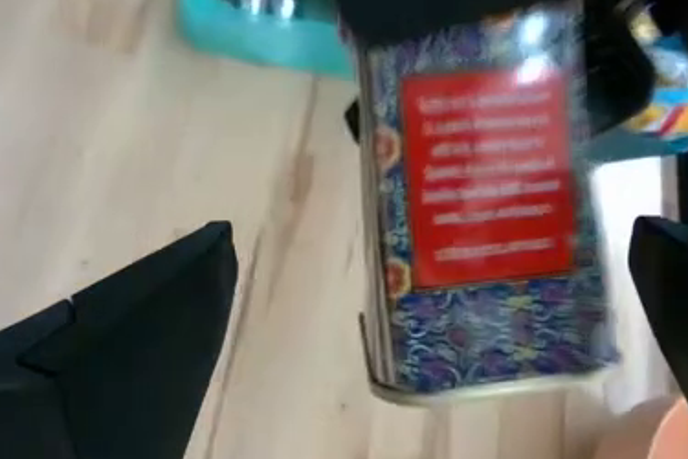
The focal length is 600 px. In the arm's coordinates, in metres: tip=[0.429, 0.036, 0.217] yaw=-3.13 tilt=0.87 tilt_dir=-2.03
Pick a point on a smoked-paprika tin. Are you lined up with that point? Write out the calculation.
Smoked-paprika tin: pixel (483, 322)
Spot straight below the gripper: (448, 253)
Gap right in the image ≈ 0.006 m
Gap up in the image ≈ -0.012 m
Image right, in the arm's axes = (cos(yaw), sin(yaw)) = (cos(-3.13), sin(-3.13)) = (-1.000, -0.012)
Image up, in the arm's axes = (-sin(yaw), cos(yaw)) = (0.012, -1.000)
Move = gap right × image right + gap up × image up = 0.006 × (-1.000, -0.012) + (-0.012) × (0.012, -1.000) = (-0.006, 0.012) m
New position = tip + move = (0.429, 0.036) + (-0.006, 0.012) = (0.423, 0.048) m
Distance to move = √((-0.006)² + 0.012²) = 0.013 m
Lined up (within 0.02 m)? 0.013 < 0.02, so yes
